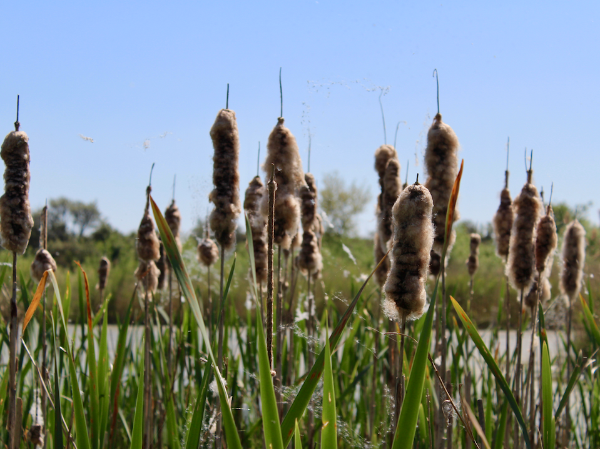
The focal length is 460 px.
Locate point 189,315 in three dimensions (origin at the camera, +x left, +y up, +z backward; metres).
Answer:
(0.63, -0.52, -2.66)

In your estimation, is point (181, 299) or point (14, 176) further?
point (181, 299)

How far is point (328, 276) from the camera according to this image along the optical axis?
7.88 metres

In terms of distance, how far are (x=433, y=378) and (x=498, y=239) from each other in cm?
78

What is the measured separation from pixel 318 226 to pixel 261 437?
3.91ft

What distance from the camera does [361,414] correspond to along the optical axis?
238cm

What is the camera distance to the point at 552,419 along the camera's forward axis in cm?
99

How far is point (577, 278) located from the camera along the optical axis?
2250 millimetres

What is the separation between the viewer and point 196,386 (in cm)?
242

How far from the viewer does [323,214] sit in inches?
111

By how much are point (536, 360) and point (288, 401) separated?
13.2ft

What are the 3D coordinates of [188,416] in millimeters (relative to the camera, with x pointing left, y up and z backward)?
(387, -668, -1610)

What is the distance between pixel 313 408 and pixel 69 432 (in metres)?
1.08

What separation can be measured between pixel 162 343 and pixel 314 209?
3.69 feet

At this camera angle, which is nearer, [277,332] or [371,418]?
[277,332]

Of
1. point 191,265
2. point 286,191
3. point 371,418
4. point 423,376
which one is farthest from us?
point 191,265

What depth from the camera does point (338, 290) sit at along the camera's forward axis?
6.87m

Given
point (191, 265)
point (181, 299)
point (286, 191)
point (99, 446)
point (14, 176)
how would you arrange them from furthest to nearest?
point (191, 265) → point (181, 299) → point (286, 191) → point (14, 176) → point (99, 446)

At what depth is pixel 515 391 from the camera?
1576 mm

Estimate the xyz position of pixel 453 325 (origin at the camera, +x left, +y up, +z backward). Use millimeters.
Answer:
(-819, -536, -2424)

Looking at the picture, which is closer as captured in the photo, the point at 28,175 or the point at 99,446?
the point at 99,446

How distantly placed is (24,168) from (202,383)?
0.94 metres

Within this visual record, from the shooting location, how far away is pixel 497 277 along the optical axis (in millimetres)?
10375
